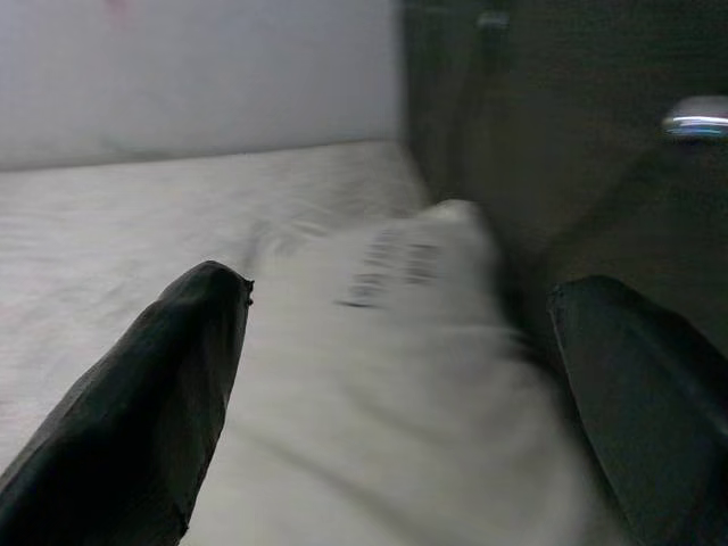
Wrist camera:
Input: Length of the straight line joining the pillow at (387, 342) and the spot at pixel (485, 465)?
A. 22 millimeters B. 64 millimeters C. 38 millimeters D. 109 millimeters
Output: D. 109 millimeters
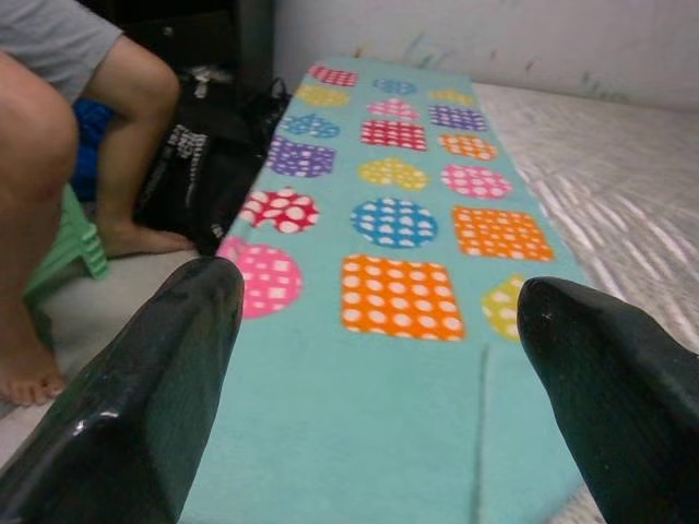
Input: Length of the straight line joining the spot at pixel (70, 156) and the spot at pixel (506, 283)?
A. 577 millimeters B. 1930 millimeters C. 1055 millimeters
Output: A. 577 millimeters
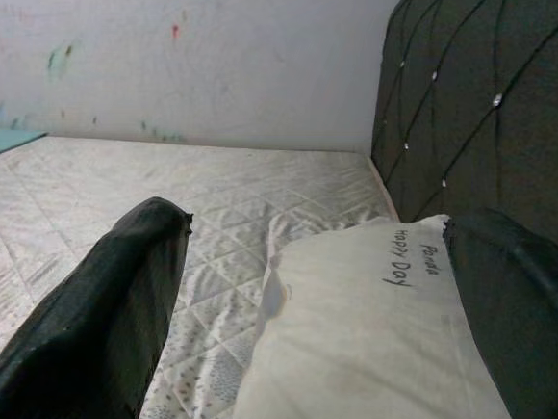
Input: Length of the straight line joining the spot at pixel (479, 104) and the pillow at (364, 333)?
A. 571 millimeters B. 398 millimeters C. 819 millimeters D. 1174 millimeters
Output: B. 398 millimeters
